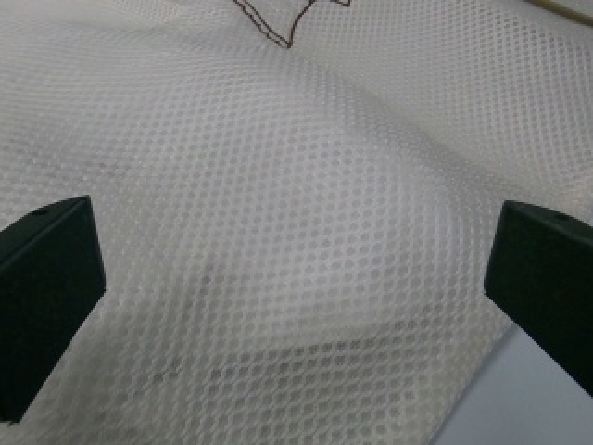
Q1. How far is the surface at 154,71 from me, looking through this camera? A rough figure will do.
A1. 18 centimetres

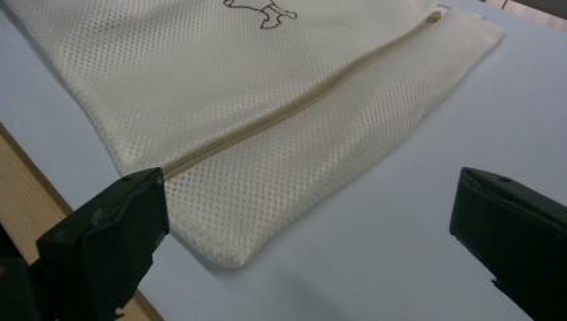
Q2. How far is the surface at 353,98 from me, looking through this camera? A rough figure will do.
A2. 23 centimetres

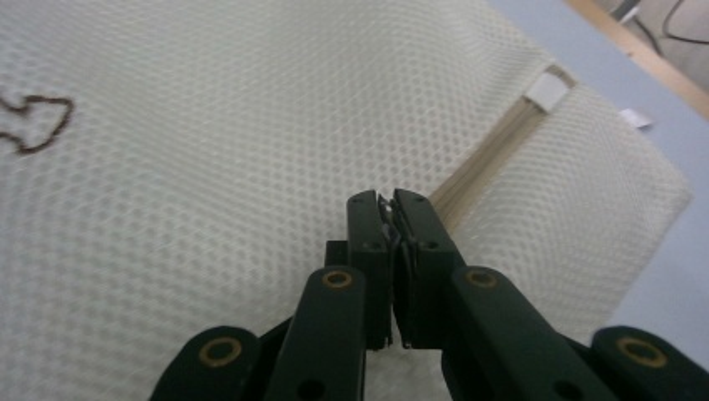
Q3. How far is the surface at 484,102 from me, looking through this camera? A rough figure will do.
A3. 15 centimetres

